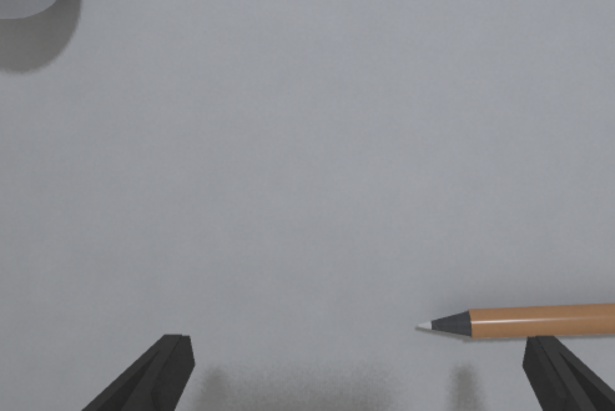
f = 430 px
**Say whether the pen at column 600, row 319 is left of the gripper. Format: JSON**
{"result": false}

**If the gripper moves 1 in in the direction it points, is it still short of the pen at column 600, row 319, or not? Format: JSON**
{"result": true}

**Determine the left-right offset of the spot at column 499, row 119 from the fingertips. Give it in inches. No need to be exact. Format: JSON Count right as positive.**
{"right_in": 2}

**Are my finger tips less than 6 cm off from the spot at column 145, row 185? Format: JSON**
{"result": false}

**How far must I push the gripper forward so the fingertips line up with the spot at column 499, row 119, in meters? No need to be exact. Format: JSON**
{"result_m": 0.06}

